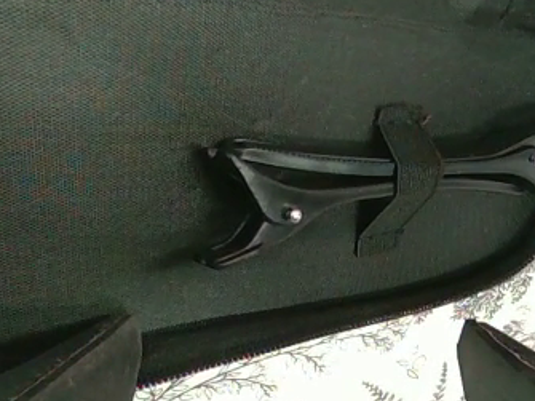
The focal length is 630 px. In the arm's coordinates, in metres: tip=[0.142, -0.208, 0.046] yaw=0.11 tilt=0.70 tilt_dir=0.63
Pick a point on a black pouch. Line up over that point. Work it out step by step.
Black pouch: at (246, 107)
Where the gripper would land: (245, 285)
Error right in the image ≈ 0.006 m
Error up in the image ≈ 0.046 m
Image right, in the arm's axes = (cos(yaw), sin(yaw)) = (cos(0.11), sin(0.11)) = (0.994, 0.110)
Image up, in the arm's axes = (-sin(yaw), cos(yaw)) = (-0.110, 0.994)
Move = error right * image right + error up * image up = 0.006 * (0.994, 0.110) + 0.046 * (-0.110, 0.994) = (0.001, 0.046) m
New position = tip + move = (0.142, -0.208) + (0.001, 0.046) = (0.143, -0.162) m
Length of the move = sqrt(0.001^2 + 0.046^2) = 0.046 m
Already lined up (within 0.02 m)? 0.046 >= 0.02, so no
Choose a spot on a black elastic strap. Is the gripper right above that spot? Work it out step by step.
Black elastic strap: at (400, 122)
Where the gripper would land: (245, 285)
Error right in the image ≈ 0.048 m
Error up in the image ≈ 0.036 m
Image right, in the arm's axes = (cos(yaw), sin(yaw)) = (cos(0.11), sin(0.11)) = (0.994, 0.110)
Image up, in the arm's axes = (-sin(yaw), cos(yaw)) = (-0.110, 0.994)
Move = error right * image right + error up * image up = 0.048 * (0.994, 0.110) + 0.036 * (-0.110, 0.994) = (0.044, 0.041) m
New position = tip + move = (0.142, -0.208) + (0.044, 0.041) = (0.186, -0.167) m
Length of the move = sqrt(0.044^2 + 0.041^2) = 0.060 m
Lined up (within 0.02 m)? 0.060 >= 0.02, so no
